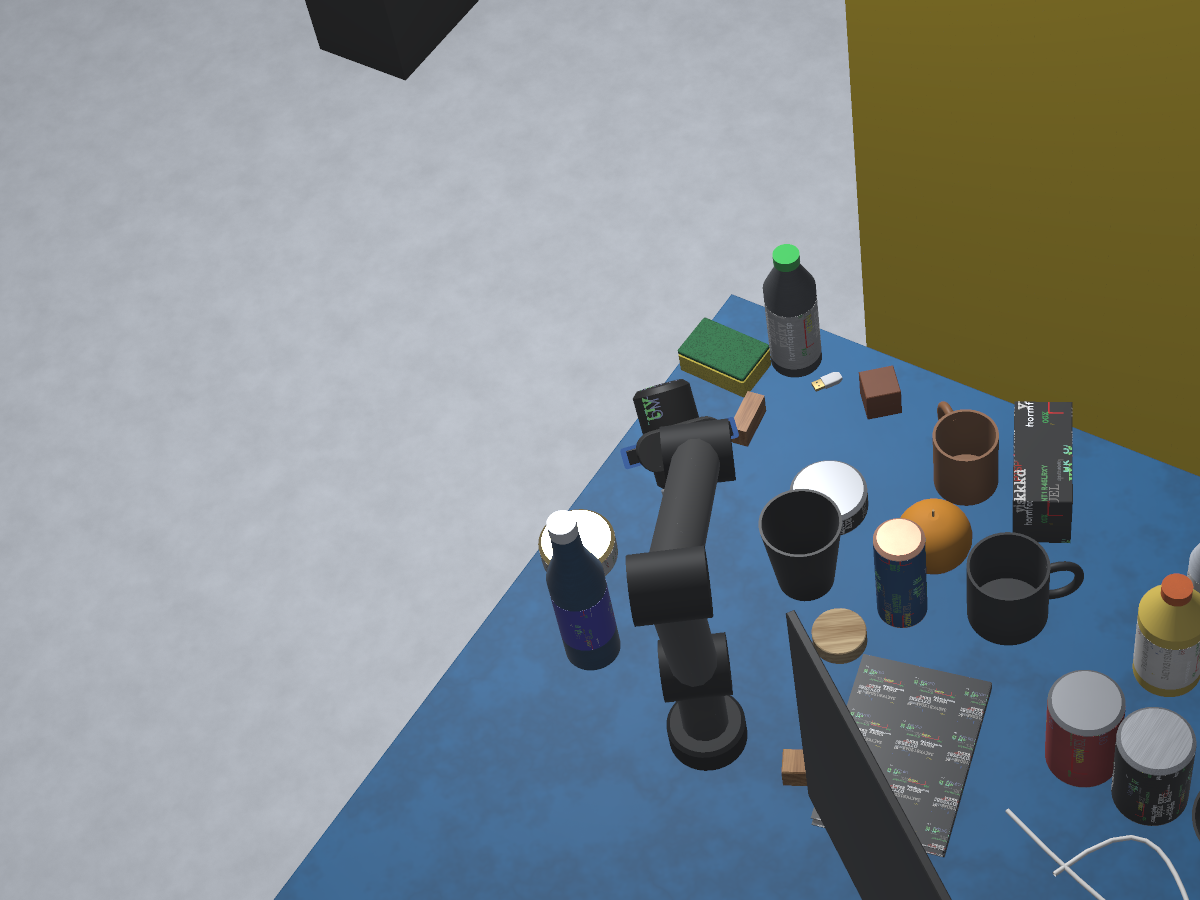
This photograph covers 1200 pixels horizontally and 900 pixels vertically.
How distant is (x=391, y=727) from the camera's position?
3135 millimetres

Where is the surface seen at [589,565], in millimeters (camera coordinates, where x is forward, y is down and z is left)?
(2241, 117, 11)

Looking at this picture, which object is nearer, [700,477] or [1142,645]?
[700,477]

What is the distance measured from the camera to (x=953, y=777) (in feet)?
7.25

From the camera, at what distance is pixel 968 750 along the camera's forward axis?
7.298 ft

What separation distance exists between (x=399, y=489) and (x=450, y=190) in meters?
0.63

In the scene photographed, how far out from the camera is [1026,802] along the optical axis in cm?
219.7

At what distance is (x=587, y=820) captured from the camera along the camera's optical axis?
2251 millimetres

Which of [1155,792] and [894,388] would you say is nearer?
[1155,792]

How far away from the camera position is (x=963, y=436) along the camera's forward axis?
2.43 meters

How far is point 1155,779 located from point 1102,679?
112mm

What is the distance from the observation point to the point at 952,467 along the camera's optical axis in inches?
93.50

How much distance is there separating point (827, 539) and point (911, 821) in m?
0.33

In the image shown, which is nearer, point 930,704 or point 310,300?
point 930,704

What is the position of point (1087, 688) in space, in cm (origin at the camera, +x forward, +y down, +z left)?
(214.1, 23.1, -47.1)

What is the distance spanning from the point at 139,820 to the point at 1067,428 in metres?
1.46

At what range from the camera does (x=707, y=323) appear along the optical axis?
258.4cm
